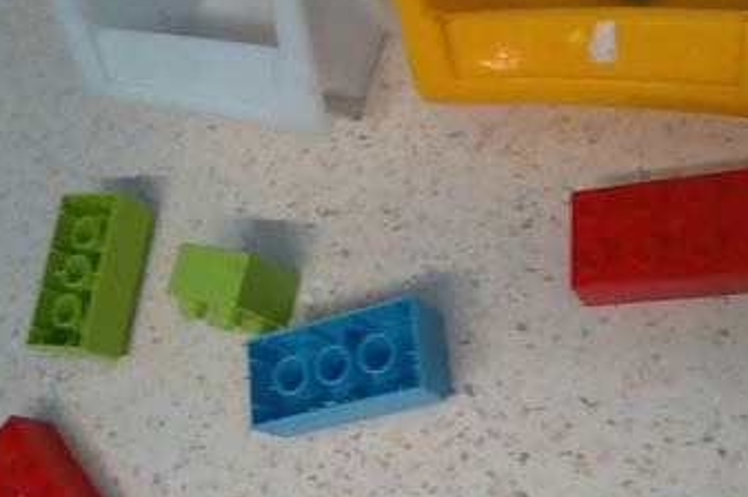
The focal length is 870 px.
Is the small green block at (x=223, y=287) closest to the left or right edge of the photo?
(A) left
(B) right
A
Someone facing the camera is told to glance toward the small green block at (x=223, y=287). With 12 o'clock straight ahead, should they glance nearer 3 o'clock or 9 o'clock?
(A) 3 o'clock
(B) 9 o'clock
A
